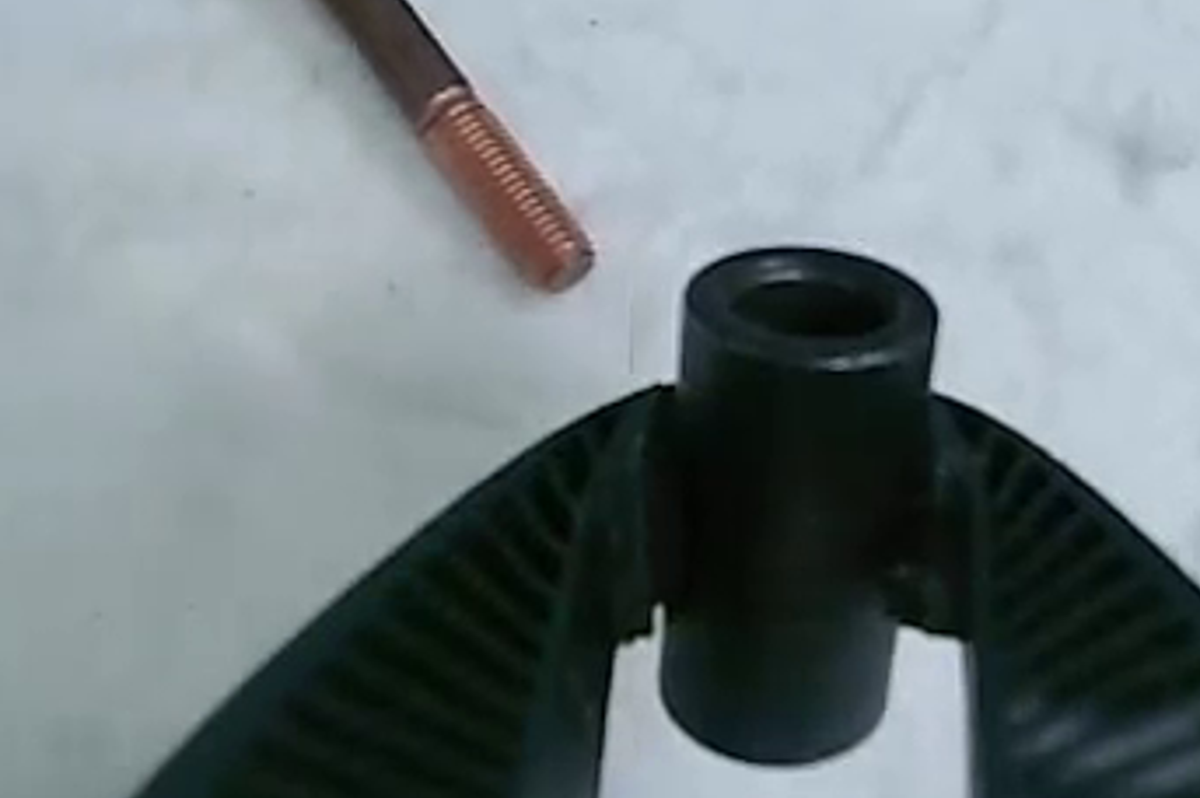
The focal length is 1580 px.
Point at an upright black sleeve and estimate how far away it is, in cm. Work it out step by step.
Position in the image: (795, 495)
Edges: (781, 251), (823, 757)
Size in the image = √((823 - 781)² + (757 - 251)²) = 508 px
Real size ≈ 4.1 cm
Depth = focal length · real size / size in the image = 1580 · 4.1 / 508 = 12.8 cm
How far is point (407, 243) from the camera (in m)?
0.207
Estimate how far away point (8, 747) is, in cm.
16.7
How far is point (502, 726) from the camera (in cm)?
9.3
